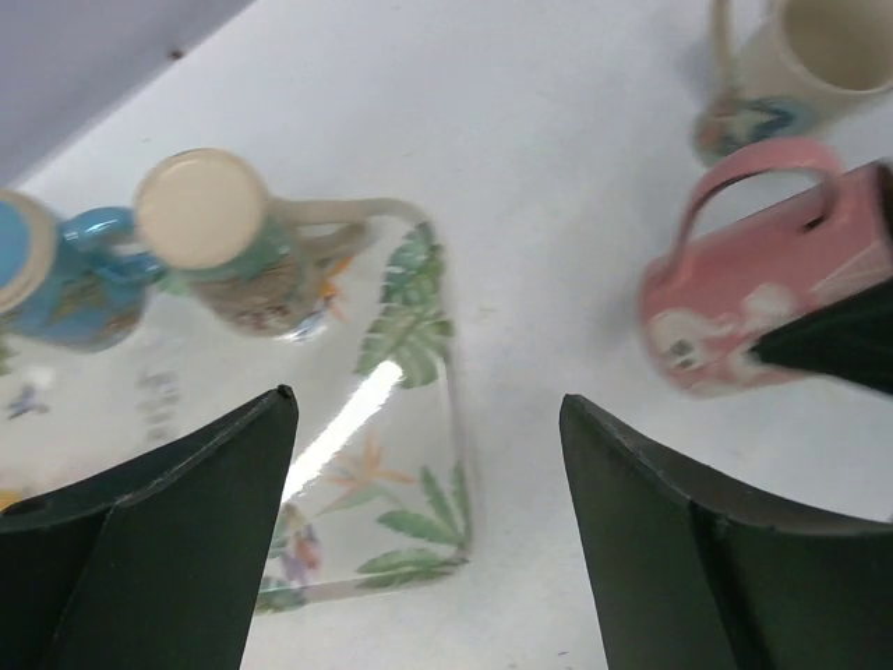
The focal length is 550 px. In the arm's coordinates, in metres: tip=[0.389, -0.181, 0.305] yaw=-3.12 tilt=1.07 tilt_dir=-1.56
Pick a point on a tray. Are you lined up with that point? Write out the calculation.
Tray: at (419, 349)
Spot straight below the gripper: (436, 431)
Error right in the picture ~ -0.015 m
Error up in the picture ~ 0.065 m
Picture right, in the arm's axes = (cos(yaw), sin(yaw)) = (cos(-3.12), sin(-3.12)) = (-1.000, -0.022)
Picture up, in the arm's axes = (-sin(yaw), cos(yaw)) = (0.022, -1.000)
Move = error right * picture right + error up * picture up = -0.015 * (-1.000, -0.022) + 0.065 * (0.022, -1.000) = (0.016, -0.065) m
New position = tip + move = (0.389, -0.181) + (0.016, -0.065) = (0.405, -0.246) m
Length of the move = sqrt(0.016**2 + (-0.065)**2) = 0.067 m
Lined up (within 0.02 m)? 0.067 >= 0.02, so no
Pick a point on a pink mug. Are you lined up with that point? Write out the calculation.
Pink mug: at (741, 302)
Spot straight below the gripper: (436, 431)
Error right in the picture ~ 0.138 m
Error up in the picture ~ 0.053 m
Picture right, in the arm's axes = (cos(yaw), sin(yaw)) = (cos(-3.12), sin(-3.12)) = (-1.000, -0.022)
Picture up, in the arm's axes = (-sin(yaw), cos(yaw)) = (0.022, -1.000)
Move = error right * picture right + error up * picture up = 0.138 * (-1.000, -0.022) + 0.053 * (0.022, -1.000) = (-0.137, -0.056) m
New position = tip + move = (0.389, -0.181) + (-0.137, -0.056) = (0.252, -0.237) m
Length of the move = sqrt((-0.137)**2 + (-0.056)**2) = 0.148 m
Lined up (within 0.02 m)? 0.148 >= 0.02, so no
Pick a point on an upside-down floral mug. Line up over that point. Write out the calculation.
Upside-down floral mug: at (223, 237)
Spot straight below the gripper: (436, 431)
Error right in the picture ~ -0.118 m
Error up in the picture ~ 0.102 m
Picture right, in the arm's axes = (cos(yaw), sin(yaw)) = (cos(-3.12), sin(-3.12)) = (-1.000, -0.022)
Picture up, in the arm's axes = (-sin(yaw), cos(yaw)) = (0.022, -1.000)
Move = error right * picture right + error up * picture up = -0.118 * (-1.000, -0.022) + 0.102 * (0.022, -1.000) = (0.120, -0.099) m
New position = tip + move = (0.389, -0.181) + (0.120, -0.099) = (0.509, -0.280) m
Length of the move = sqrt(0.120**2 + (-0.099)**2) = 0.156 m
Lined up before the move (within 0.02 m)? 0.156 >= 0.02, so no
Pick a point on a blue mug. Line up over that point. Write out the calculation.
Blue mug: at (49, 279)
Spot straight below the gripper: (436, 431)
Error right in the picture ~ -0.235 m
Error up in the picture ~ 0.086 m
Picture right, in the arm's axes = (cos(yaw), sin(yaw)) = (cos(-3.12), sin(-3.12)) = (-1.000, -0.022)
Picture up, in the arm's axes = (-sin(yaw), cos(yaw)) = (0.022, -1.000)
Move = error right * picture right + error up * picture up = -0.235 * (-1.000, -0.022) + 0.086 * (0.022, -1.000) = (0.237, -0.081) m
New position = tip + move = (0.389, -0.181) + (0.237, -0.081) = (0.626, -0.262) m
Length of the move = sqrt(0.237**2 + (-0.081)**2) = 0.250 m
Lined up before the move (within 0.02 m)? 0.250 >= 0.02, so no
